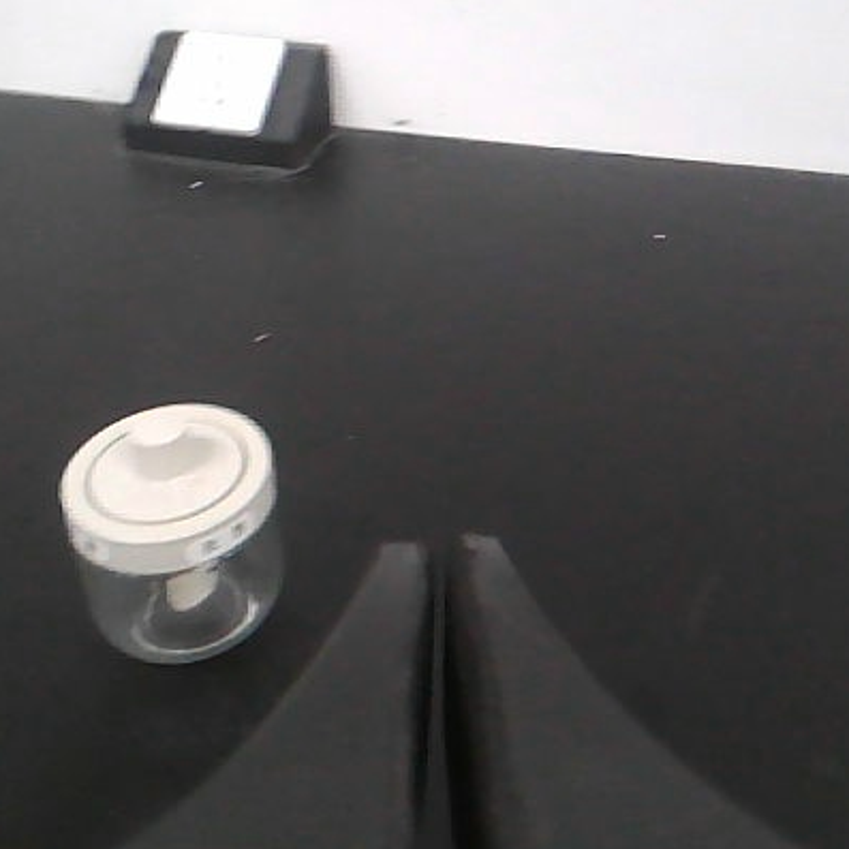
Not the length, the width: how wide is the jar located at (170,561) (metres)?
0.075 m
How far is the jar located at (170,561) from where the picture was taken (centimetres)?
38.5 cm
